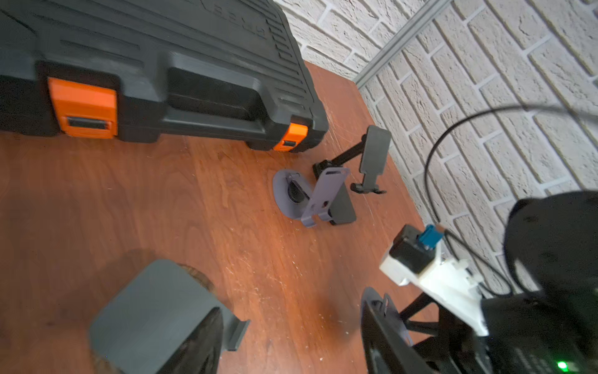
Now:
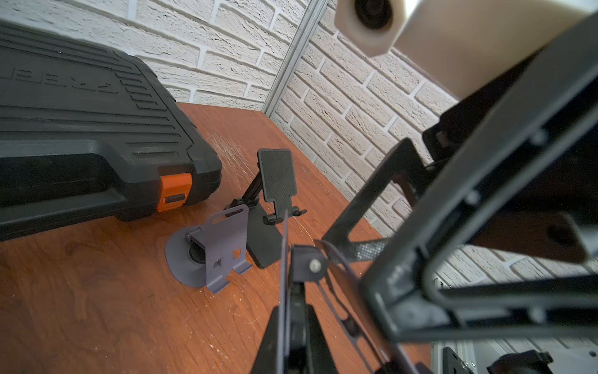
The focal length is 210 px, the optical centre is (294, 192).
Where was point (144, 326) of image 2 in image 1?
[256, 229]
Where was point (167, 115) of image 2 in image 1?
[298, 69]
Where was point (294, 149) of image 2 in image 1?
hidden
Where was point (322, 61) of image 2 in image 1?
[439, 46]
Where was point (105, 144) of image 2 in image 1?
[264, 85]
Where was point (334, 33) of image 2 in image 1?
[465, 18]
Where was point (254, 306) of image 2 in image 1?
[323, 250]
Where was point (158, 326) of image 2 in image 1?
[264, 233]
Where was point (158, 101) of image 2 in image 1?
[292, 54]
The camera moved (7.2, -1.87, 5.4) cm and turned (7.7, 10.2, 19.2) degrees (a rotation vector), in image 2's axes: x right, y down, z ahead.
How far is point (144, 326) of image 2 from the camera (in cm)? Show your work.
Same point in image 1: (256, 229)
Lens distortion: small, but non-square pixels can throw off triangulation
Depth by eye ≈ 20.1 cm
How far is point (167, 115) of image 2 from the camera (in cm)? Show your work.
Same point in image 1: (298, 69)
Lens distortion: small, but non-square pixels can throw off triangulation
Depth by eye ≈ 29.9 cm
